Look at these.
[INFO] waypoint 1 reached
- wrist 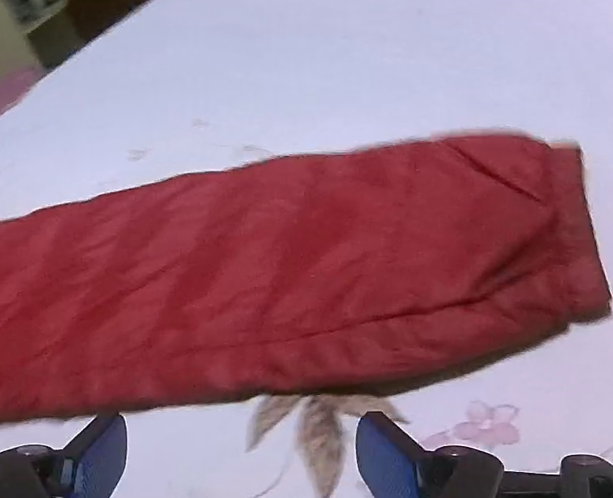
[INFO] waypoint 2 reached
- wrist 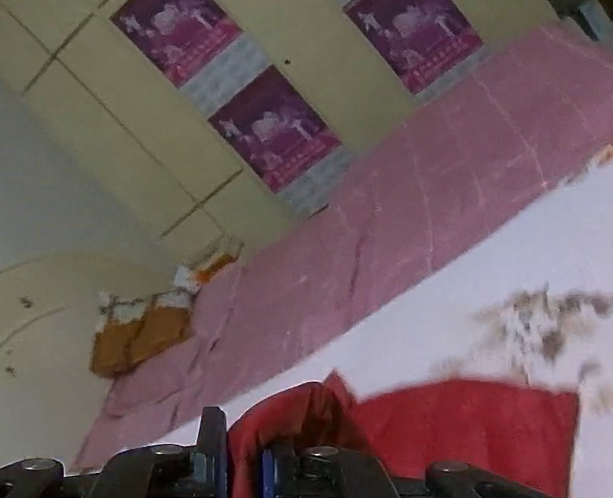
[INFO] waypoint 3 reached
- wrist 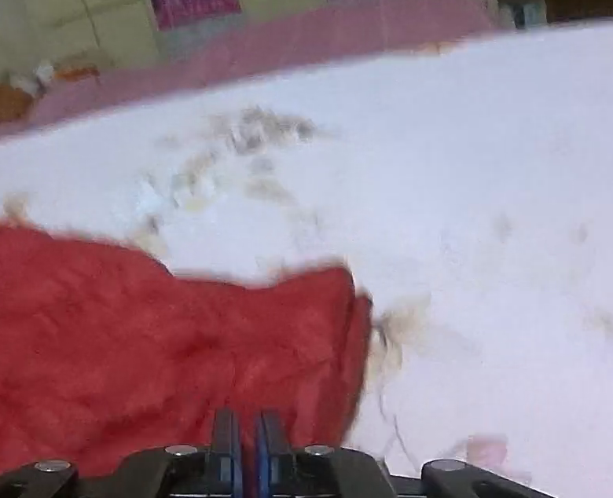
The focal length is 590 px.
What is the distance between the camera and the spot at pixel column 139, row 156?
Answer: 55.7 centimeters
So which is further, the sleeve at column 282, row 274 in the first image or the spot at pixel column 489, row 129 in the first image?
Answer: the spot at pixel column 489, row 129 in the first image
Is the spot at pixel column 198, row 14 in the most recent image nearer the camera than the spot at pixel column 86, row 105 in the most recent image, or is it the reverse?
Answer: the spot at pixel column 86, row 105 in the most recent image
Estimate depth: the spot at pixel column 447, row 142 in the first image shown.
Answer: 24.7 centimeters
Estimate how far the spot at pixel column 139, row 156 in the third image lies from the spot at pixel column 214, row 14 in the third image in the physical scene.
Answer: 215.3 centimeters
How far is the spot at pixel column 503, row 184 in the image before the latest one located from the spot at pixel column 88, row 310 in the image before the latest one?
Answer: 149.8 centimeters
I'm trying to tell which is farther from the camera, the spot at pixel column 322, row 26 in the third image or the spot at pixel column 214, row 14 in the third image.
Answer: the spot at pixel column 214, row 14 in the third image
